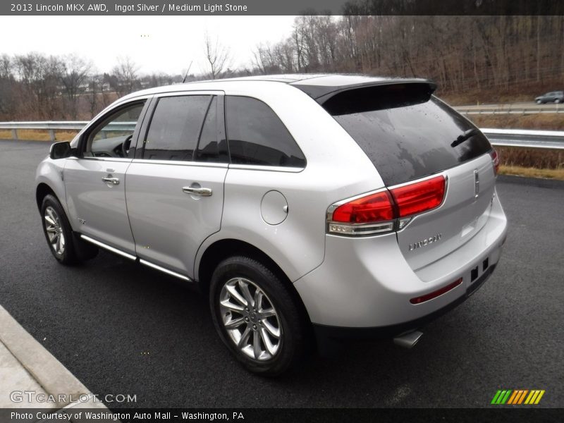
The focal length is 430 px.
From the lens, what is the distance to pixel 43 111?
1155 inches

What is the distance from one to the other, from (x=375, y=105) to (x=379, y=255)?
37.4 inches

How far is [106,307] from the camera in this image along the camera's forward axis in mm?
3736

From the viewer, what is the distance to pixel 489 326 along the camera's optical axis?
10.2ft

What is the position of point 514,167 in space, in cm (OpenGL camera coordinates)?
(441, 84, -826)

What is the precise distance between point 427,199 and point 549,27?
6908 cm

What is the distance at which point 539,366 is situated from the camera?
8.64 ft

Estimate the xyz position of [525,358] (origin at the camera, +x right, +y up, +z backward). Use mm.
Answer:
(1522, -919, -2719)

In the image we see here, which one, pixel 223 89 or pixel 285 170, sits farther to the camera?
pixel 223 89

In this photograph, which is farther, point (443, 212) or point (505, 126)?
point (505, 126)

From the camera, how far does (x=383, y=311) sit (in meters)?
2.16

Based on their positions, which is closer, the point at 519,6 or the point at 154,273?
the point at 154,273

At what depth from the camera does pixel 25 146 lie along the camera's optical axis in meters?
16.9

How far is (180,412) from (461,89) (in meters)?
63.0

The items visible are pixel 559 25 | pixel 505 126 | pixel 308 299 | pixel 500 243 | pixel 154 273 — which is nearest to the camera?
pixel 308 299

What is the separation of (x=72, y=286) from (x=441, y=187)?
3.51 metres

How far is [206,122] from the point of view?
2.97m

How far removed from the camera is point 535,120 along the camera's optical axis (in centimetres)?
2452

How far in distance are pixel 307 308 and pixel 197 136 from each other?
4.74 feet

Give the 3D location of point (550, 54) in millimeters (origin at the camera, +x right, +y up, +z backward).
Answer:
(34053, 19913, -55219)

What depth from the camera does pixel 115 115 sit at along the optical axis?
3.95m

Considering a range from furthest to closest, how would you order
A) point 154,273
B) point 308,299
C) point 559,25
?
point 559,25 → point 154,273 → point 308,299

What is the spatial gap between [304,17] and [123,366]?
42359mm
